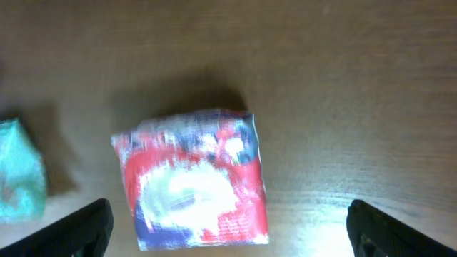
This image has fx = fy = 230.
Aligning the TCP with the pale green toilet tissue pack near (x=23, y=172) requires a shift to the left.
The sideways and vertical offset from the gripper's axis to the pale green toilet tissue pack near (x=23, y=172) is 9.1 inches to the left and 3.3 inches down.
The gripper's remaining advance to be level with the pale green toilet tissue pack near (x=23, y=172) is 5.6 inches.
